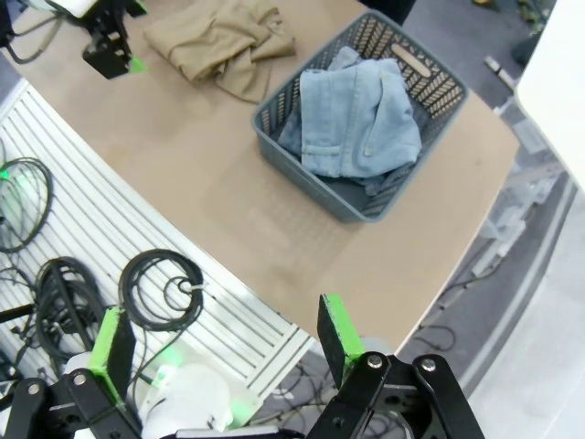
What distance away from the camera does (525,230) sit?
61.76 inches

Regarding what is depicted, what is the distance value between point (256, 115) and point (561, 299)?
1.631m

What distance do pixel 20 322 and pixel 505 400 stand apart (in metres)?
1.771

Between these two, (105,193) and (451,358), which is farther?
(451,358)

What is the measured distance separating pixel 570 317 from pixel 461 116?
47.41 inches

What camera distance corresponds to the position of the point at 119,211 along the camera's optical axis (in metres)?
0.665

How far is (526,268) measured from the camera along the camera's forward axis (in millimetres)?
1545

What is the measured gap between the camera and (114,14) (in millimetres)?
257

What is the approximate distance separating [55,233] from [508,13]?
295.0 cm

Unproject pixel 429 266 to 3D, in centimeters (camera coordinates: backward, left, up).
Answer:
(-56.3, -24.8, -7.1)

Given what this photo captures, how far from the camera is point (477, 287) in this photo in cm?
153.0

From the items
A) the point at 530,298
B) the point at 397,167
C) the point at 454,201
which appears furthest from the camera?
the point at 530,298

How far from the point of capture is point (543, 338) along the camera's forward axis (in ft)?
3.753

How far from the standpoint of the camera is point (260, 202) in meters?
0.552

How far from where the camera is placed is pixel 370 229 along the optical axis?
56.1cm

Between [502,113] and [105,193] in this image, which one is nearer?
[105,193]

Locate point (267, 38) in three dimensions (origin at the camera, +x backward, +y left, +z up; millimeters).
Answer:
(-551, 47, 355)

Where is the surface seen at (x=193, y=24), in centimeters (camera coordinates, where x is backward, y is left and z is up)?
(-52.6, 18.9, 38.7)

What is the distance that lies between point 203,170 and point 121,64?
273 millimetres

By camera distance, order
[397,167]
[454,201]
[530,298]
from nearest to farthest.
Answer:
[397,167]
[454,201]
[530,298]

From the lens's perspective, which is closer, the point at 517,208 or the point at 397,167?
the point at 397,167

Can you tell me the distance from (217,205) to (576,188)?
2.195m

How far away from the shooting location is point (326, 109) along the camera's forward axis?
1.543 feet
